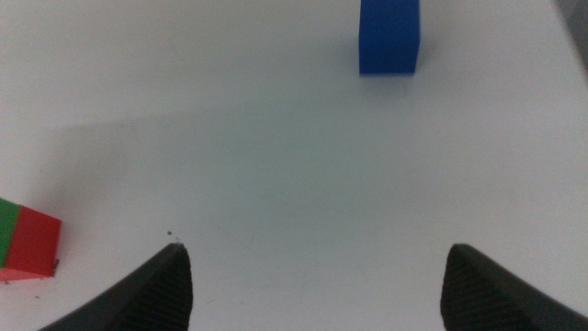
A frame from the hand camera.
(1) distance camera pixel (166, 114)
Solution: Approx. 16.3 inches.
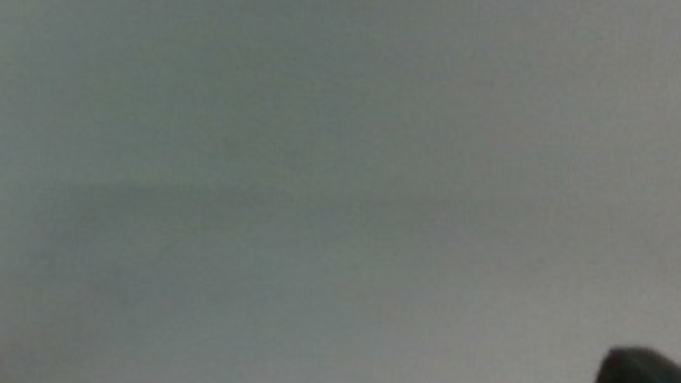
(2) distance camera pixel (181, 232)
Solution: Approx. 21.4 inches.
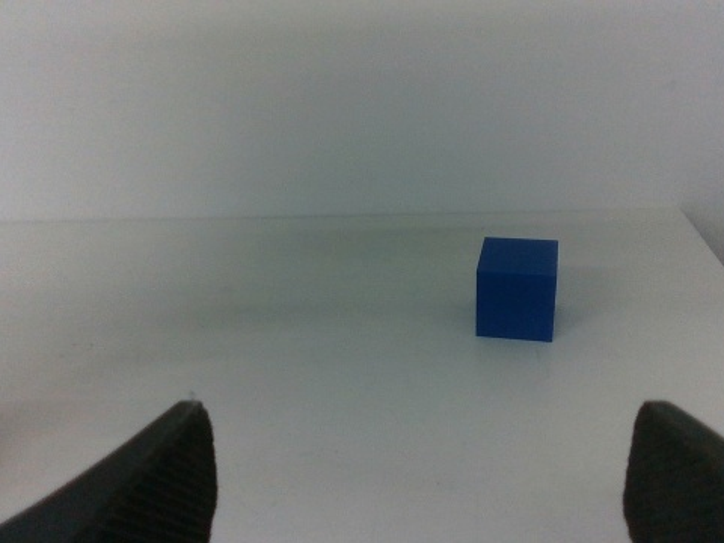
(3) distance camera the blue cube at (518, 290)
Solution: Approx. 16.9 inches.
